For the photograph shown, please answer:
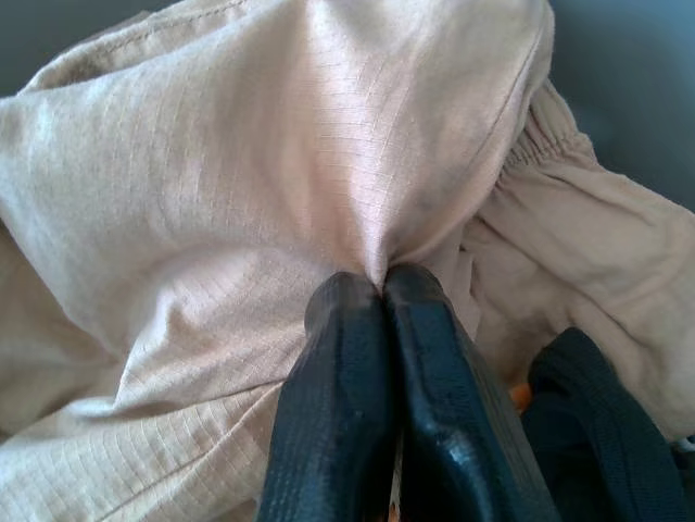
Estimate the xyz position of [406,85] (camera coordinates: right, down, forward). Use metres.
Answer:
(0.012, -0.034, 0.087)

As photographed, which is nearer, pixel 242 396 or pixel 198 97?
pixel 198 97

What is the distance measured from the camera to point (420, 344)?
0.067m

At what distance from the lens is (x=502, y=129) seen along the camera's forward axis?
0.095m

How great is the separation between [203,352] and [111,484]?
3.8 cm

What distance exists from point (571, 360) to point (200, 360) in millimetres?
116

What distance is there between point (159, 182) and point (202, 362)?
0.046 meters

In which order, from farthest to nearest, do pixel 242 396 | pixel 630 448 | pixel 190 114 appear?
pixel 630 448 → pixel 242 396 → pixel 190 114

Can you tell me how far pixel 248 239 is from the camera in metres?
0.097

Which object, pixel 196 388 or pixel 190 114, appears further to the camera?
pixel 196 388

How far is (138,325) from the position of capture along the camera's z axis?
0.380 feet

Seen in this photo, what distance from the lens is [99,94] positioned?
0.088 m

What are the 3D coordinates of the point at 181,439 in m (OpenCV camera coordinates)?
(-0.041, 0.046, 0.109)

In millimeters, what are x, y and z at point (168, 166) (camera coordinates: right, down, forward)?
(-35, -17, 86)

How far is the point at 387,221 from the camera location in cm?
8.5

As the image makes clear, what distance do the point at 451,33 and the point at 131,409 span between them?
0.375 ft

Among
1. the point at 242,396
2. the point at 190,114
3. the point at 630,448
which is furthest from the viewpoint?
the point at 630,448

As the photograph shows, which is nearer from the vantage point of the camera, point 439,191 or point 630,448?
point 439,191

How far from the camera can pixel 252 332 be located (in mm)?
106

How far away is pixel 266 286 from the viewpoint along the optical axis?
0.335ft

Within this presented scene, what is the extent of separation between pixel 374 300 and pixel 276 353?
1.56 inches

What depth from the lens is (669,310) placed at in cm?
14.2
